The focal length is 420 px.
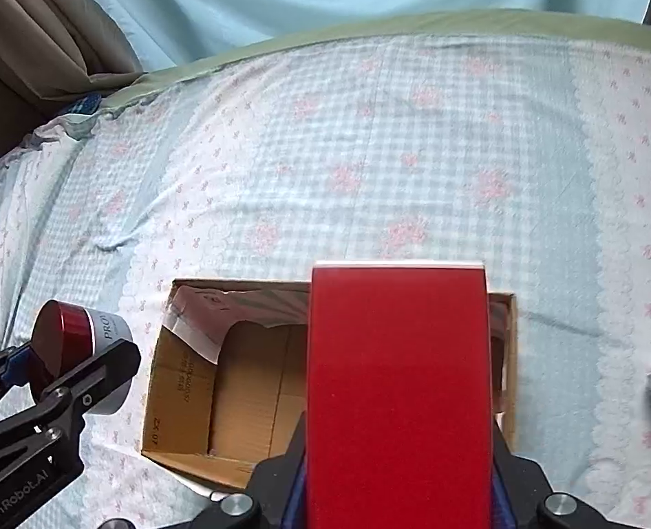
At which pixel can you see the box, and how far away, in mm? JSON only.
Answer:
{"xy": [188, 384], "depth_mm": 400}

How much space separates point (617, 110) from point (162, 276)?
24.53 inches

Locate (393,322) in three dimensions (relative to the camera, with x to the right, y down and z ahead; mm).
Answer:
(14, 12, 88)

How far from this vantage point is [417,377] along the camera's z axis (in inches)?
3.30

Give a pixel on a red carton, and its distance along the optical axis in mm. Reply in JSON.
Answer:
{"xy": [398, 466], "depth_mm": 79}

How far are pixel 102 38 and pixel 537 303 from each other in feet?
3.832

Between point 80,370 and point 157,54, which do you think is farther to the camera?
point 157,54

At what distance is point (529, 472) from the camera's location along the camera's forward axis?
0.249 feet

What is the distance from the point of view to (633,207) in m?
0.349

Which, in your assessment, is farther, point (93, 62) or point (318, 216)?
point (93, 62)

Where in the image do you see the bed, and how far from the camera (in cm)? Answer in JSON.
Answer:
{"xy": [463, 157], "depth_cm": 44.9}

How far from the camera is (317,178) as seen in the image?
1.680 ft

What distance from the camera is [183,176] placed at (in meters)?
0.620

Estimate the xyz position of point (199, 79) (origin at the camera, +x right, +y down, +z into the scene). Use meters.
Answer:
(-0.247, -0.353, 0.724)

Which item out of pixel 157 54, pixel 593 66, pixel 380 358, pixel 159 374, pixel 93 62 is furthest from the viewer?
pixel 157 54

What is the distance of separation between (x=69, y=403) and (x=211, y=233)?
41.2 cm

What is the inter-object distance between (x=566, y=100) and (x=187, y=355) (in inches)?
20.50

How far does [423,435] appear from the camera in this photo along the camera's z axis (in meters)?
0.080

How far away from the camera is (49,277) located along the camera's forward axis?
0.696 metres

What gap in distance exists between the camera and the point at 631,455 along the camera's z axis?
265 mm
